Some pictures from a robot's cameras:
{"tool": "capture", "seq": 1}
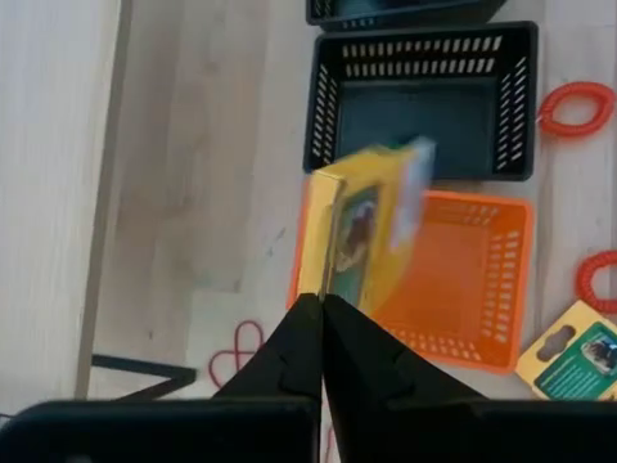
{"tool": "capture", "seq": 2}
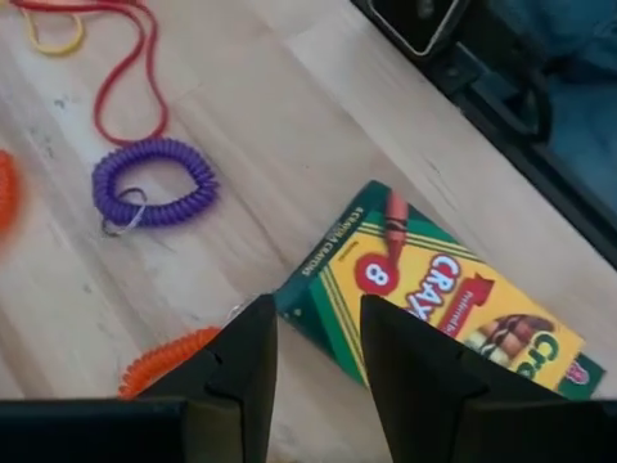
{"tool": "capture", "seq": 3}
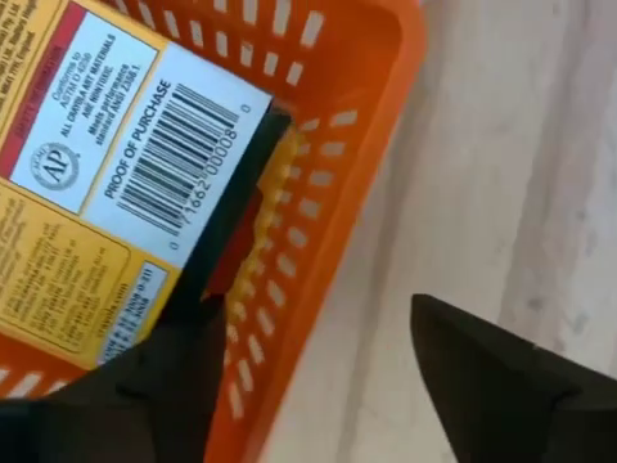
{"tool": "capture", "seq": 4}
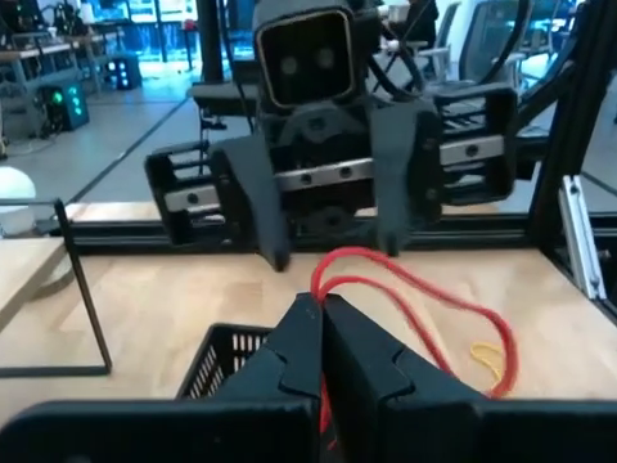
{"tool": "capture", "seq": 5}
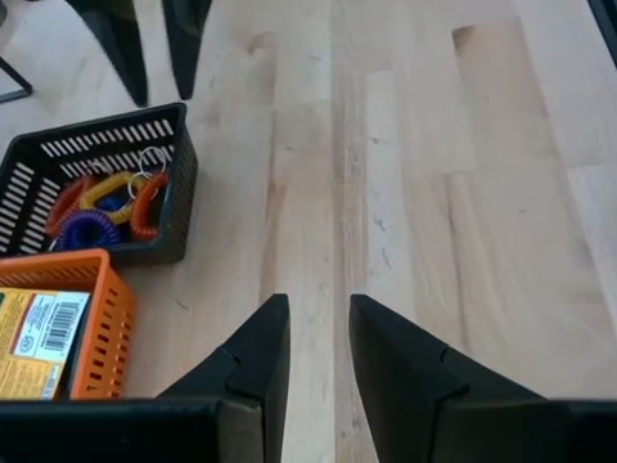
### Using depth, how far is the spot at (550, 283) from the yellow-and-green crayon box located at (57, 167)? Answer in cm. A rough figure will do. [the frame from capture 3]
That's roughly 15 centimetres.

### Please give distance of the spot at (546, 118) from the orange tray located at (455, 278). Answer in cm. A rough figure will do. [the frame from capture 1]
14 centimetres

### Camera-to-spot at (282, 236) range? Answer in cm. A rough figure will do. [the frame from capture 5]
Approximately 28 centimetres.

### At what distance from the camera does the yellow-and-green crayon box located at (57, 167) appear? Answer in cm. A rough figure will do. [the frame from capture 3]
It's 8 centimetres away.

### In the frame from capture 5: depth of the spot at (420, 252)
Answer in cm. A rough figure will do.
Approximately 26 centimetres.

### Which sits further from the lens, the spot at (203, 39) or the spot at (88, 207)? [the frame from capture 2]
The spot at (203, 39), by depth.

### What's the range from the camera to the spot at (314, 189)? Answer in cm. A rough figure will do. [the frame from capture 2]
Close to 19 centimetres.

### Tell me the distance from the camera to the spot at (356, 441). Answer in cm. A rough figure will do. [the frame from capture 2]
16 centimetres.

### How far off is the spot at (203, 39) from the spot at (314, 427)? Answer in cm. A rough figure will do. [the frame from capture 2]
Around 19 centimetres, point to point.

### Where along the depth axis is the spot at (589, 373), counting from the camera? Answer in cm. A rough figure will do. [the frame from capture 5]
Somewhere near 21 centimetres.

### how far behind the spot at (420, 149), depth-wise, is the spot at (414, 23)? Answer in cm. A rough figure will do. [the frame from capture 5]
It's 6 centimetres deeper.

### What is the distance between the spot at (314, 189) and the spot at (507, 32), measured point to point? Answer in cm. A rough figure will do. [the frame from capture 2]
About 10 centimetres, straight-line.

